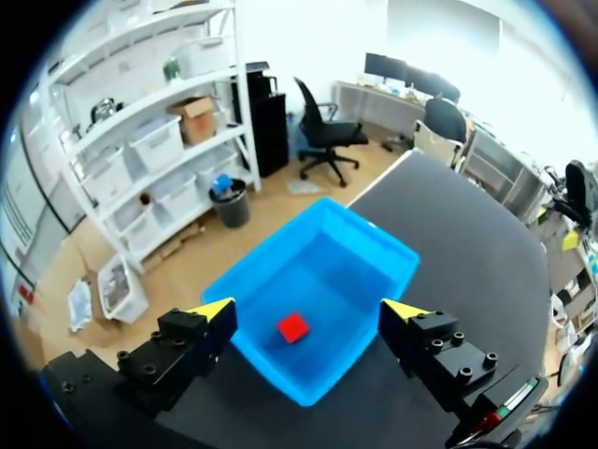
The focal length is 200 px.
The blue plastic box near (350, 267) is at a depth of 30.1 cm.
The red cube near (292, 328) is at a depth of 21.1 cm.
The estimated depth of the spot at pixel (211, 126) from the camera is 95.6 cm.
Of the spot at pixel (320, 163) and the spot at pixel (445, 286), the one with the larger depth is the spot at pixel (320, 163).
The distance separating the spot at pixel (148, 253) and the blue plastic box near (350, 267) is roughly 132.1 cm.
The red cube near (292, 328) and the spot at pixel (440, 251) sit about 31.1 cm from each other.
